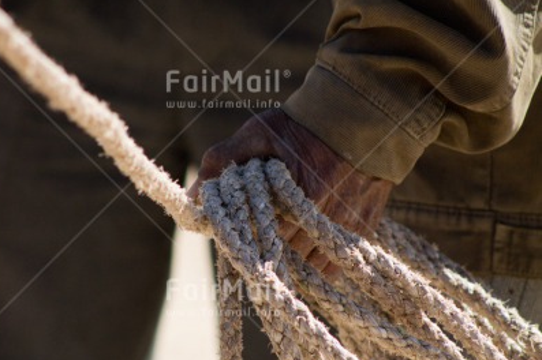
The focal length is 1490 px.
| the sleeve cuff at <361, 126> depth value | 92.3cm. |
